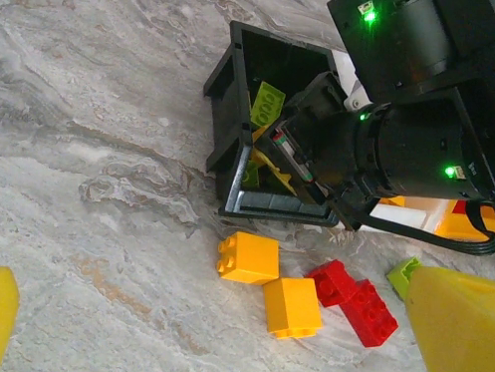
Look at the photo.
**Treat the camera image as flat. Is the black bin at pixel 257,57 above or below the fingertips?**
In the camera image, the black bin at pixel 257,57 is above the fingertips.

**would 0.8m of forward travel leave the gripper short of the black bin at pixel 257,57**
No

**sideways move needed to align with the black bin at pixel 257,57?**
0.049m right, roughly.

